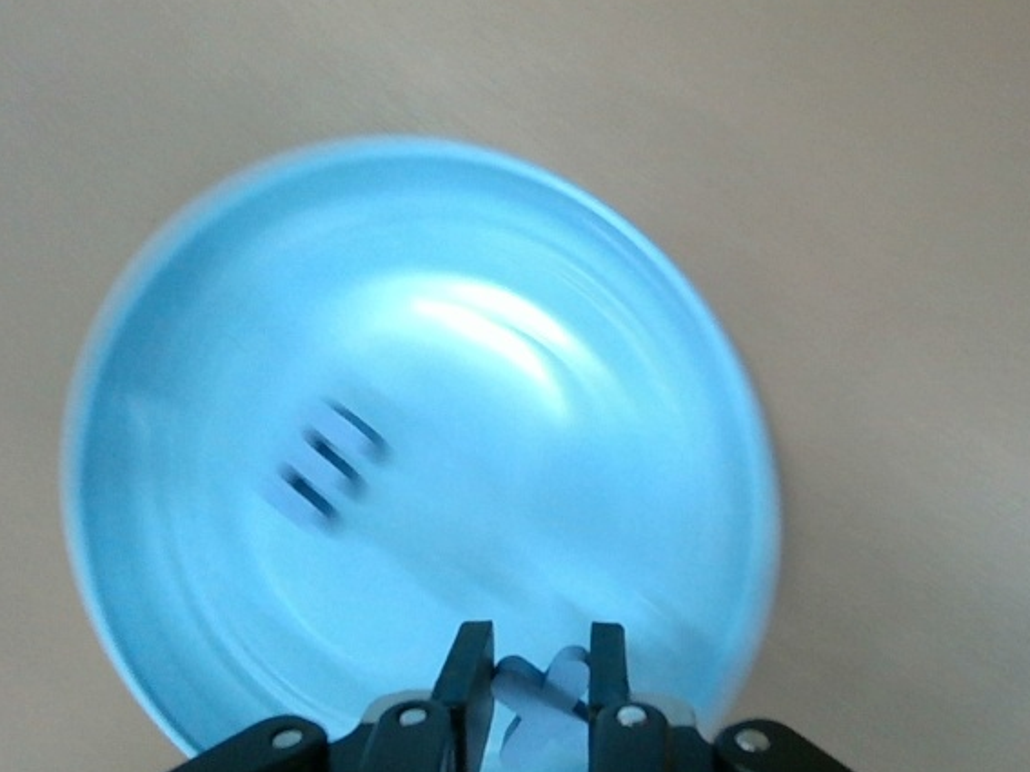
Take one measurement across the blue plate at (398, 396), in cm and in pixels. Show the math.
Real size ≈ 19.4 cm
Edge pixels: (65, 456), (762, 422)
Size in the image = √((762 − 65)² + (456 − 422)²) = 698 px
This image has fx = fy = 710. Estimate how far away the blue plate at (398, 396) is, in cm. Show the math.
Depth = focal length × real size / size in the image = 710 × 19.4 / 698 = 19.7 cm
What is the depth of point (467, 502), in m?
0.207
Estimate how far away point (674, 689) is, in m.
0.197
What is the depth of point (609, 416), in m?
0.197
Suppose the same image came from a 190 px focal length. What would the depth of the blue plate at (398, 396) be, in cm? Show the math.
Depth = focal length × real size / size in the image = 190 × 19.4 / 698 = 5.3 cm
